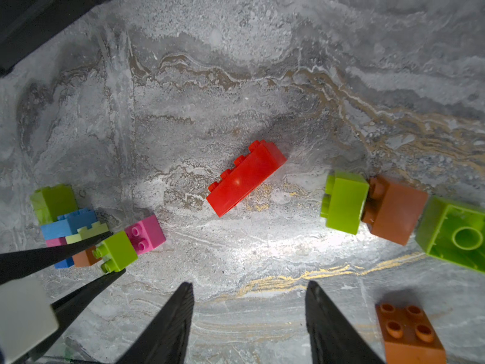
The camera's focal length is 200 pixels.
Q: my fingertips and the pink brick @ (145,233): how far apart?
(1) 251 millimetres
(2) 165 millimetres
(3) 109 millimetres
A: 2
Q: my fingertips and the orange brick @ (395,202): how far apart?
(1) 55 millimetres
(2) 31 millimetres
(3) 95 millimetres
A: 3
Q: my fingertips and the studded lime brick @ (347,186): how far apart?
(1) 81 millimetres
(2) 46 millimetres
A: 1
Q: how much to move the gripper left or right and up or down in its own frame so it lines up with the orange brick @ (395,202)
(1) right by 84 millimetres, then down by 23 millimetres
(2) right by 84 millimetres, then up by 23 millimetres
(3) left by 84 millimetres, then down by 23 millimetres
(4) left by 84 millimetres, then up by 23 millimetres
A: 2
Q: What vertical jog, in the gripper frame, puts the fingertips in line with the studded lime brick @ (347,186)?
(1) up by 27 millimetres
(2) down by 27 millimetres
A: 1
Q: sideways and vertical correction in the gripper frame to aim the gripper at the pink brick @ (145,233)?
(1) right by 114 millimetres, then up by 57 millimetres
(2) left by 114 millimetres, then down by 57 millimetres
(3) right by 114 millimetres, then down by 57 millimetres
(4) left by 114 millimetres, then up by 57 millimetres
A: 2
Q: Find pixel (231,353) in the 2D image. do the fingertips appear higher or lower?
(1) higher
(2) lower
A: 1
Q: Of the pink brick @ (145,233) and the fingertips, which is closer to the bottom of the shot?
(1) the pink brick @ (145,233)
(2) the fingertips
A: 2
